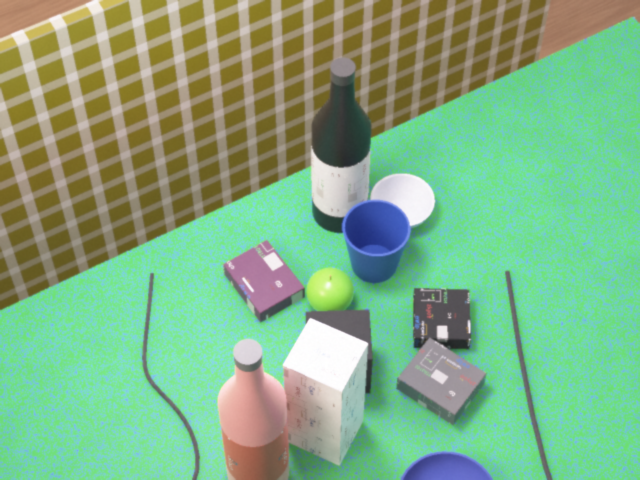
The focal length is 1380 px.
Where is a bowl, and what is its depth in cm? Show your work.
Location: (406, 196)
Edges: (382, 180), (430, 213)
Span in pixels = sqrt((430 - 382)^2 + (213 - 180)^2) = 58 px
Real span ≈ 8.0 cm
Depth = focal length * real span / span in pixels = 1380 * 8.0 / 58 = 190.3 cm
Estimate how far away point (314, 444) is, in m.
1.67
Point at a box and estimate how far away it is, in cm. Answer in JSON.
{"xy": [325, 390], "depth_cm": 153.4}
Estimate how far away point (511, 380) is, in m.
1.75
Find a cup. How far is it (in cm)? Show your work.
Location: (375, 236)
Edges: (359, 278), (385, 201)
Span in pixels = sqrt((385 - 359)^2 + (278 - 201)^2) = 81 px
Real span ≈ 10.7 cm
Depth = focal length * real span / span in pixels = 1380 * 10.7 / 81 = 182.3 cm
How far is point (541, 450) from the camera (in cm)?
168.8
